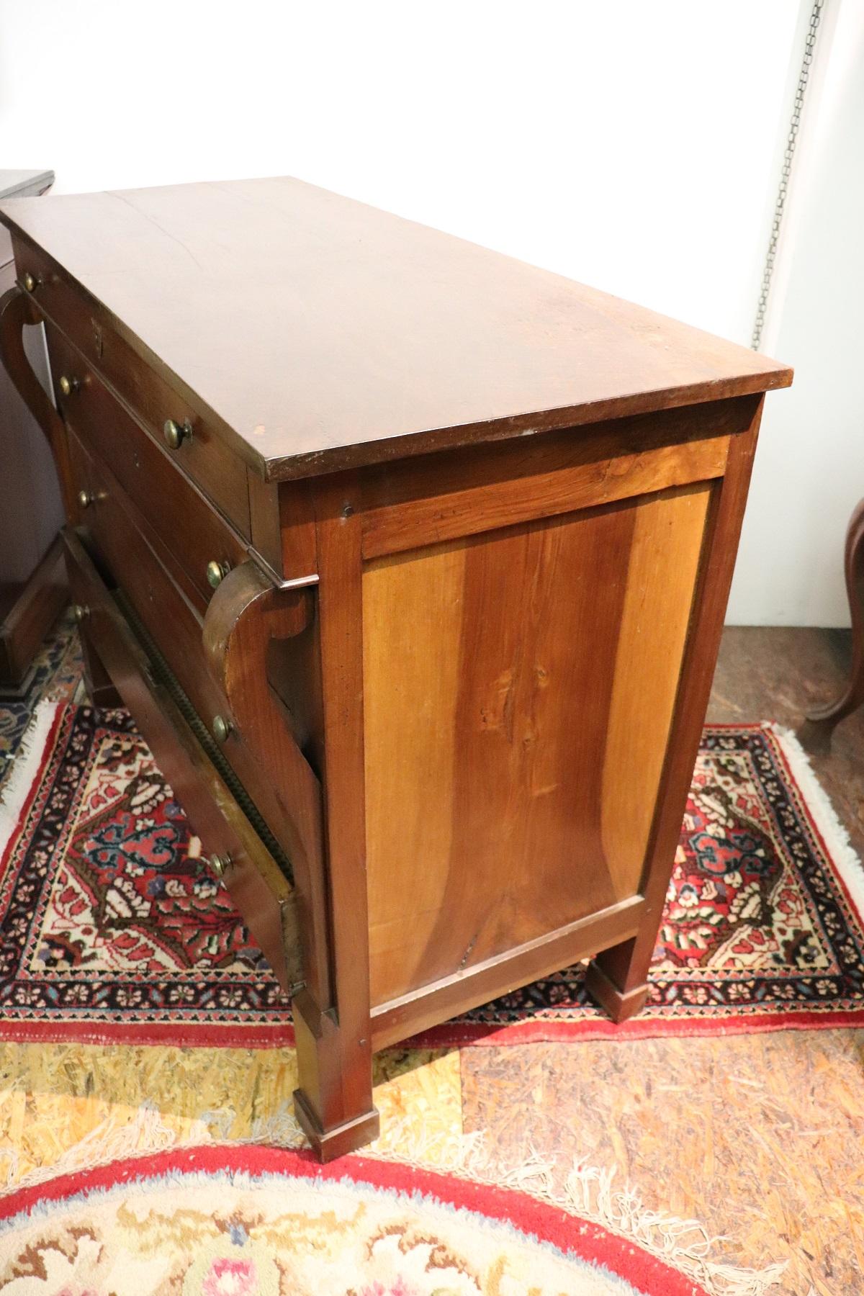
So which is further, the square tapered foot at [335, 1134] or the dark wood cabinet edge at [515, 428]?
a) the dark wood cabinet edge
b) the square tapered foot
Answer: b) the square tapered foot
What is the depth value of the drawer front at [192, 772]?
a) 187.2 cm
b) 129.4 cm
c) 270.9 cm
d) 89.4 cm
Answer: a) 187.2 cm
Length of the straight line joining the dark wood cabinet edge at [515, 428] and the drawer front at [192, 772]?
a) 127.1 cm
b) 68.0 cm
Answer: b) 68.0 cm
